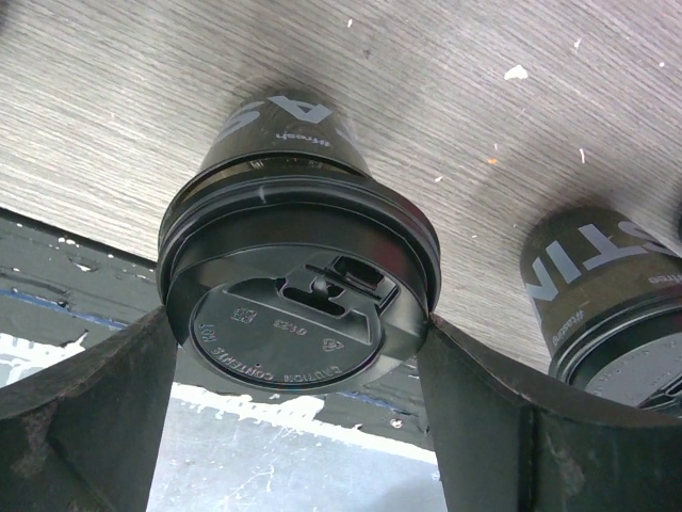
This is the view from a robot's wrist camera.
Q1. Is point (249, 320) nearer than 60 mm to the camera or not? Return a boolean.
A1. False

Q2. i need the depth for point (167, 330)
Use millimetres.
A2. 126 mm.

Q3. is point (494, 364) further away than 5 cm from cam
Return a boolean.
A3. True

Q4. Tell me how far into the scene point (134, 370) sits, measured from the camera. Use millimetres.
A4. 102 mm.

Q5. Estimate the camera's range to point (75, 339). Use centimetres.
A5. 31.0 cm.

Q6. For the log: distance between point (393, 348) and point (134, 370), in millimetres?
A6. 73 mm.

